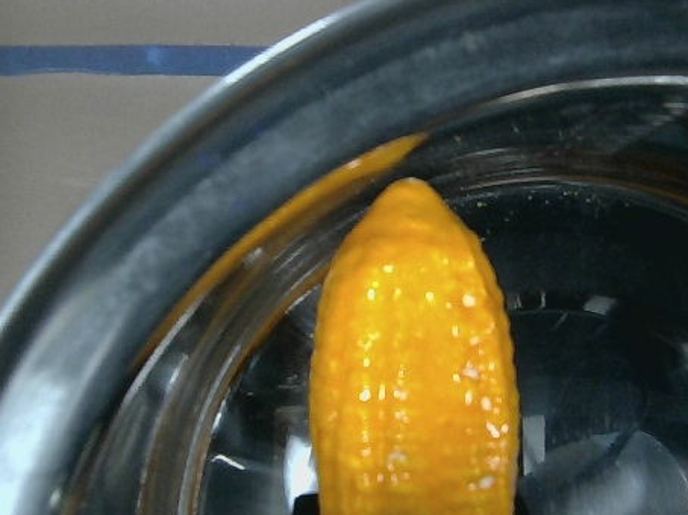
Please tell me the depth of the spot at pixel column 511, row 121 as seen from the camera. I need it in centimeters.
12.8
Not the pixel distance, the real one: how far is the spot at pixel column 26, row 8 from the spot at pixel column 18, row 67? I need it in centimeters.
2.0
Camera distance of the spot at pixel column 18, row 67? I need it in centimeters.
23.5
Relative to the camera, is the spot at pixel column 537, row 505 nearer than the spot at pixel column 117, row 353? Reply YES or NO.
NO.
How far are the spot at pixel column 112, row 511 and the spot at pixel column 650, row 97 from each other? I need it in centimeters.
14.0
Am I right that the spot at pixel column 650, row 97 is closer to the camera than the spot at pixel column 112, row 511, or not? Reply YES or NO.
YES.
